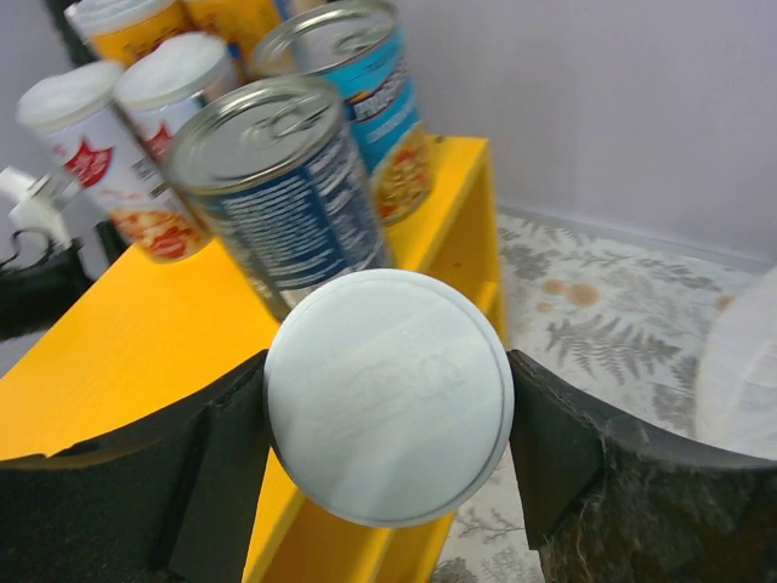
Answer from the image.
**Question:** To crop the white-lidded can at (68, 112) out of the photo while keeping the lid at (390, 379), which edge should you trim from: top or bottom?
**Answer:** top

**Question:** If the camera image were flipped horizontally, on which side of the blue can at (268, 164) would the lid appear, left or right?
**Answer:** left

**Question:** After the wrist spins the camera half a turn around its viewing axis, where would the lid be relative to the white-lidded can at (68, 112): left or right?
**Answer:** left

**Question:** To centre the blue can at (268, 164) by extending the frame, which side should I extend, left or right?
**Answer:** left

